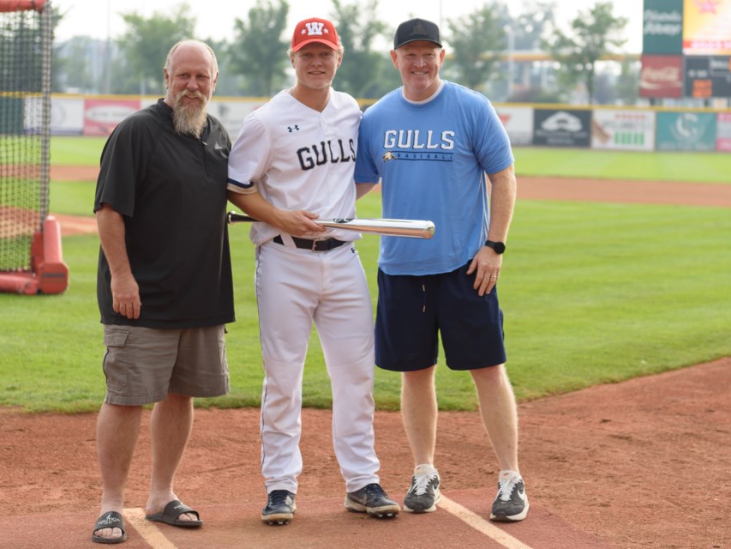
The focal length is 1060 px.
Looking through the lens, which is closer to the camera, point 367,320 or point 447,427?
point 367,320

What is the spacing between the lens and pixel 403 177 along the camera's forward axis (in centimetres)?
472

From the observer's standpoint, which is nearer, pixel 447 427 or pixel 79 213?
pixel 447 427

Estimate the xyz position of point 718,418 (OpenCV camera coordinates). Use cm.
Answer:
(221, 90, 665)

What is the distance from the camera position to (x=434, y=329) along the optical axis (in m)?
4.87

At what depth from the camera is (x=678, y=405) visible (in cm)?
701

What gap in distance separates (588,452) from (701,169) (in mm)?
32987

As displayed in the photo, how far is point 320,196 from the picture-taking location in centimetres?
460

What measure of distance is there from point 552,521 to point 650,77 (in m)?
47.1

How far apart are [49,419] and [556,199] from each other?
19.7 metres

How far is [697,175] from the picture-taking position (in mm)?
34105

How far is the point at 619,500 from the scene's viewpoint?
4.97 m

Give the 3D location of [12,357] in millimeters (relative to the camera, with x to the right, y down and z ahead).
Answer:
(-2654, 622, 7959)

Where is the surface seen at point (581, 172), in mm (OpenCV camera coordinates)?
(6997, -3290, 34424)

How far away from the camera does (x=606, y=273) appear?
43.6ft

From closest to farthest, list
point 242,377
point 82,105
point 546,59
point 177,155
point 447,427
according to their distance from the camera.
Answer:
point 177,155 → point 447,427 → point 242,377 → point 82,105 → point 546,59

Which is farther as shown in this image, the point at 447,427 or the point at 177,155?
the point at 447,427

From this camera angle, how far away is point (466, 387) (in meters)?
7.58

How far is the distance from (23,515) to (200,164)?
172cm

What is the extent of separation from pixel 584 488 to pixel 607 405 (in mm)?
1965

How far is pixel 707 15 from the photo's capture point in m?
47.3

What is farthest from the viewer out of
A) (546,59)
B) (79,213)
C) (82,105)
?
(546,59)

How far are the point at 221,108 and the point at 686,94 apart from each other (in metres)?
20.9
